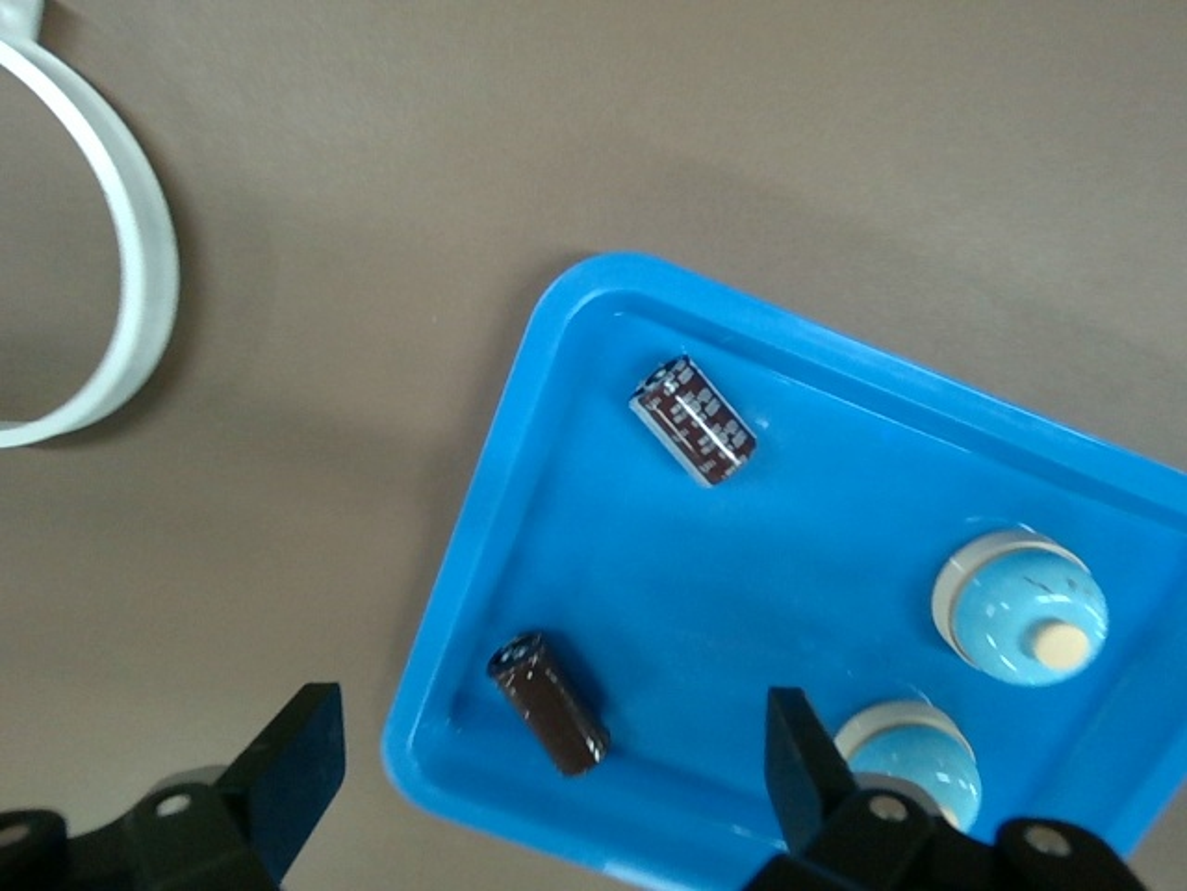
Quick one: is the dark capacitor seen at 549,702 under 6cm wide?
Yes
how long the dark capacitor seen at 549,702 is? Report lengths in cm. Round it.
~7cm
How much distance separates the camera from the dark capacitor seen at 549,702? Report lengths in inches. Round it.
~12in
